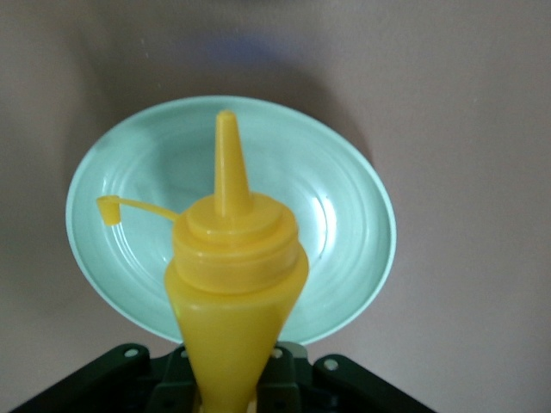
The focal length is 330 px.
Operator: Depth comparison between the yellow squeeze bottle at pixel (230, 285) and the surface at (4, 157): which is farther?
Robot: surface at (4, 157)
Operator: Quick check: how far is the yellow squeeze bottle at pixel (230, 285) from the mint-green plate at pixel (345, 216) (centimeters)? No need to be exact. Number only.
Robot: 13
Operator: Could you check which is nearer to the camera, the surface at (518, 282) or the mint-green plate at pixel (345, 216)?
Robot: mint-green plate at pixel (345, 216)
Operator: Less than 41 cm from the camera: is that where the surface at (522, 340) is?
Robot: yep
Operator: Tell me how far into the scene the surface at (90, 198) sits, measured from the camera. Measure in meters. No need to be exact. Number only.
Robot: 0.20
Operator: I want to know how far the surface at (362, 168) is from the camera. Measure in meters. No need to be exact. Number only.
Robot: 0.18
